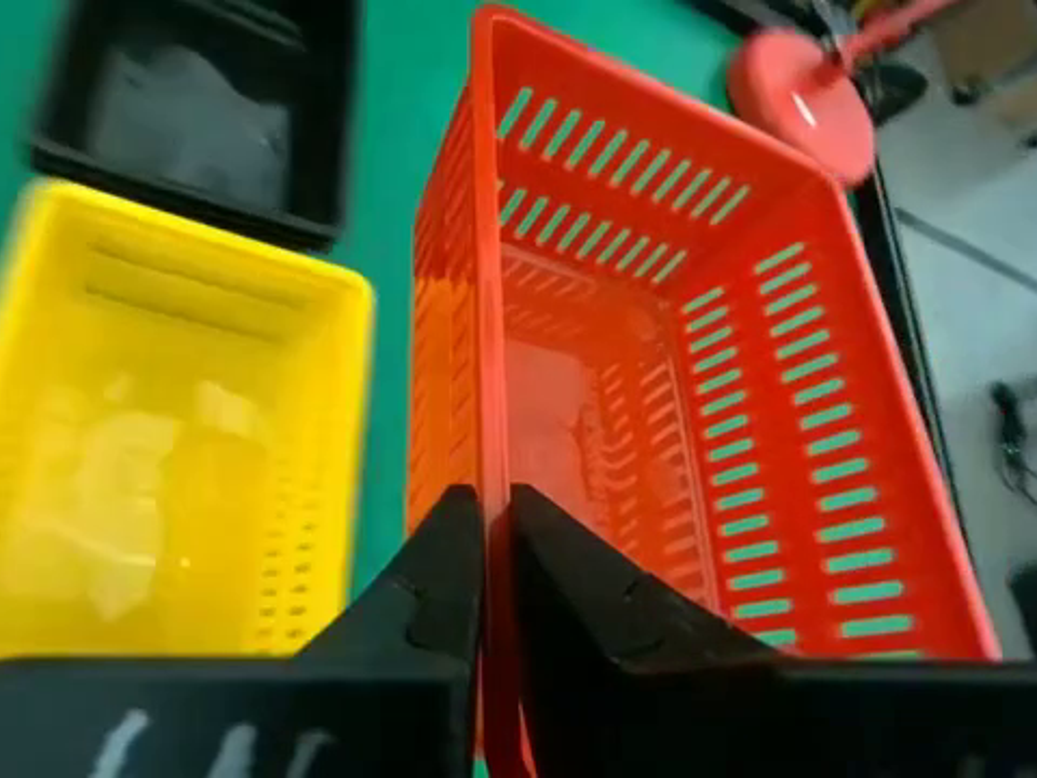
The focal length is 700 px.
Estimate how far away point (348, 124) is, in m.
0.285
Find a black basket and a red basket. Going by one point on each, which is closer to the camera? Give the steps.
Black basket: at (191, 119), depth: about 31.3 cm
Red basket: at (662, 374), depth: about 21.2 cm
Compare the depths: 21.2 < 31.3
Closer to the camera: red basket
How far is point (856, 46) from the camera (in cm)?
51.1
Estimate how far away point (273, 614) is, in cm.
24.2
